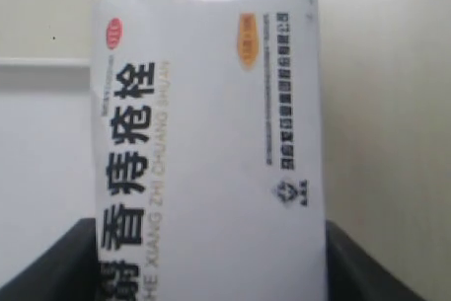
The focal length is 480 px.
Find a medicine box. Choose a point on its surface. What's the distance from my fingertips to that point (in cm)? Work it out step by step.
Where the fingertips would meet: at (213, 254), depth ≈ 12.0 cm
Medicine box: at (206, 158), depth ≈ 11.1 cm
Ahead = object depth − fingertip depth = 11.1 − 12.0 = -0.9 cm
Right of the fingertips ≈ -0.2 cm
Down from the fingertips ≈ -2.4 cm
Straight-line distance = √(ahead² + right² + down²) = √((-0.9)² + (-0.2)² + (-2.4)²) = 2.6 cm
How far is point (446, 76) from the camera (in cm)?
26.4
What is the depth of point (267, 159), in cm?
10.9
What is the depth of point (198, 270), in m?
0.104
